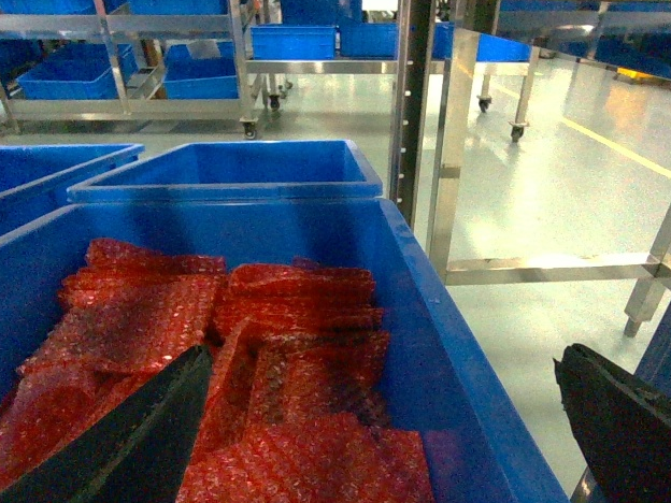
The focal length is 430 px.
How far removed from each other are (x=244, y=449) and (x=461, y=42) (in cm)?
60.2

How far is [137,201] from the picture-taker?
47.3cm

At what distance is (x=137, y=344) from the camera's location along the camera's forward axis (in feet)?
1.113

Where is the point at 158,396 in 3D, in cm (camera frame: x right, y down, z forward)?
(-3.2, 2.6, 7.9)

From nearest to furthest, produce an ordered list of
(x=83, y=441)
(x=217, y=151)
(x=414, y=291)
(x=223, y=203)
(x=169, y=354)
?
(x=83, y=441), (x=414, y=291), (x=169, y=354), (x=223, y=203), (x=217, y=151)

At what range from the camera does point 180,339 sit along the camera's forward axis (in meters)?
0.341

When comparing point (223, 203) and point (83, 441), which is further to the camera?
point (223, 203)

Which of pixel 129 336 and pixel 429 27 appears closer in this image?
pixel 129 336

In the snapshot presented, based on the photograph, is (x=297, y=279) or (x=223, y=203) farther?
(x=223, y=203)

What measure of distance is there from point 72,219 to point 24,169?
22.72 inches

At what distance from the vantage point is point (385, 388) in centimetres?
36.0

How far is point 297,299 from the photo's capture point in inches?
15.76

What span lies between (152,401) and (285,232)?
0.406 meters

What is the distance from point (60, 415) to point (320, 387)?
0.176 meters

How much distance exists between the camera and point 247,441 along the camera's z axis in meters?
0.241

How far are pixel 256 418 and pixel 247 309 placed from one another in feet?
0.394

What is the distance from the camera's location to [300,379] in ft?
1.126

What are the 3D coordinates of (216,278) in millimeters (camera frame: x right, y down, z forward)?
(-114, 26, 418)

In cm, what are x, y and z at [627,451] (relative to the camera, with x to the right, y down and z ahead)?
(5.4, 3.7, 7.8)

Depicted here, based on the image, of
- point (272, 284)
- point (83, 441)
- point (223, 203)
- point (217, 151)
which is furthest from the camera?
point (217, 151)

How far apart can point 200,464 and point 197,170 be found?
29.50 inches

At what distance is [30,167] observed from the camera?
877 mm

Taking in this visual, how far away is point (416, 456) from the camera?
23.1 centimetres
